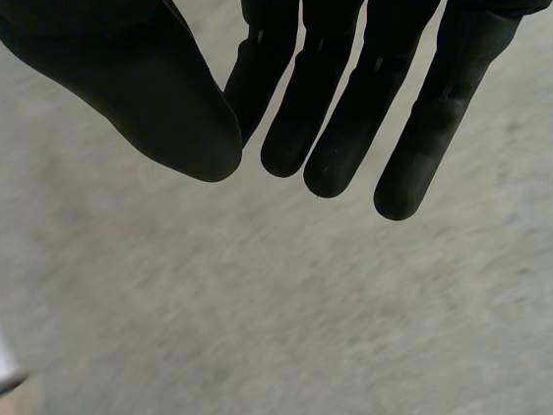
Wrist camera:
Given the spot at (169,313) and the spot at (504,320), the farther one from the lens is the spot at (504,320).
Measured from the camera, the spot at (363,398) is 65.5 centimetres away.
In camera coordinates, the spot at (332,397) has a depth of 64.5 centimetres.
